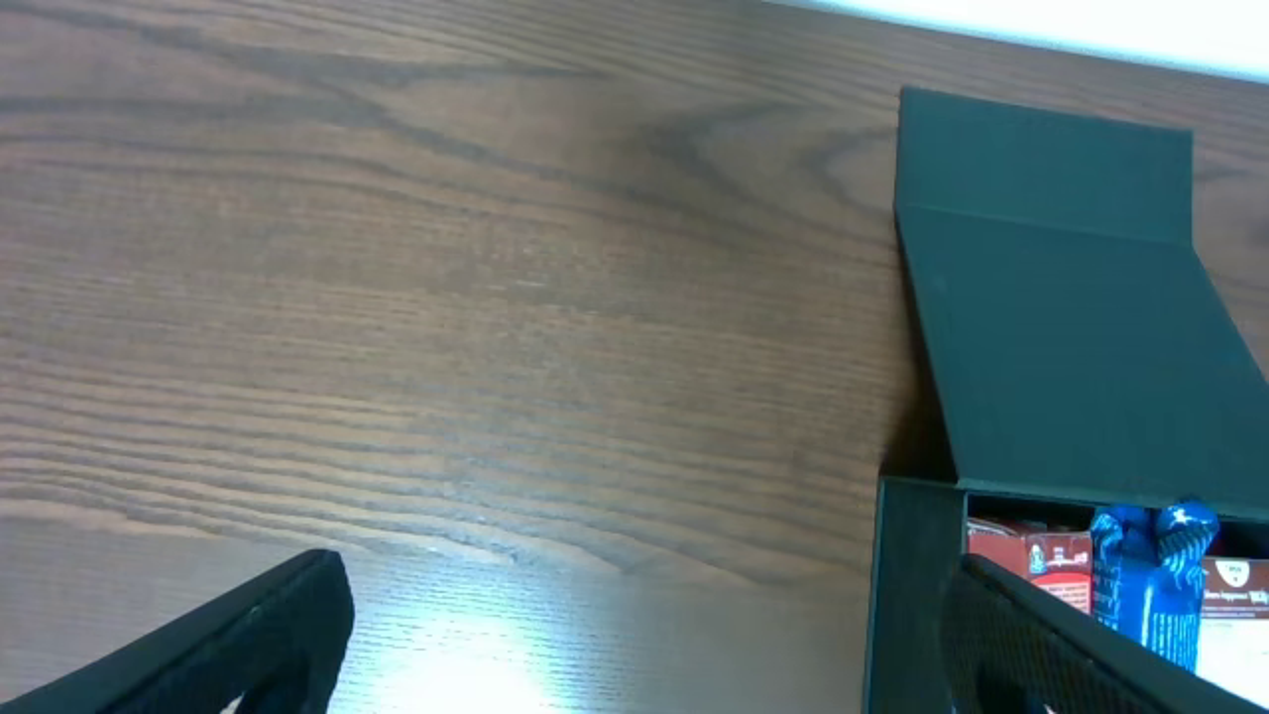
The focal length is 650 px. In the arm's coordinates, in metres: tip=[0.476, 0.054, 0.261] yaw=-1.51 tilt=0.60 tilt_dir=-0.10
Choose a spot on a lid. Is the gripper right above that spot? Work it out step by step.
Lid: at (1103, 393)
Going straight down, the gripper lands at: (584, 482)
Gap right in the picture ~ 0.270 m
Gap up in the picture ~ 0.050 m
Picture right, in the arm's axes = (cos(yaw), sin(yaw)) = (cos(-1.51), sin(-1.51)) = (0.061, -0.998)
Picture up, in the arm's axes = (-sin(yaw), cos(yaw)) = (0.998, 0.061)
Move = gap right * picture right + gap up * picture up = 0.270 * (0.061, -0.998) + 0.050 * (0.998, 0.061) = (0.066, -0.266) m
Goal = tip + move = (0.476, 0.054) + (0.066, -0.266) = (0.542, -0.212) m
Length of the move = sqrt(0.066**2 + (-0.266)**2) = 0.274 m
Lined up (within 0.02 m)? 0.274 >= 0.02, so no
